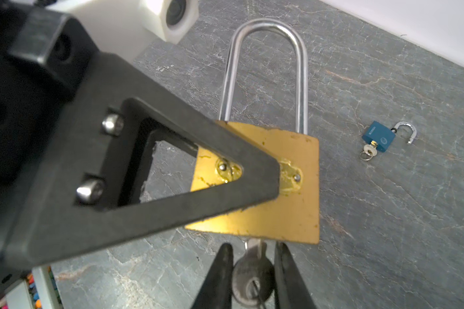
**In this wrist-cam shot, should you move up or down to point straight at the brass padlock at pixel (x=273, y=210)?**
up

**Would you say the brass padlock at pixel (x=273, y=210) is left or right of the gripper?**
right

**Measured only along the gripper's pointing direction, how far away from the fingertips is the brass padlock at pixel (x=273, y=210)? (in cm) Number only.**
0.6

**Is my hand nearer to the small blue padlock at pixel (x=378, y=135) or to the silver key at pixel (x=252, y=276)?**
silver key

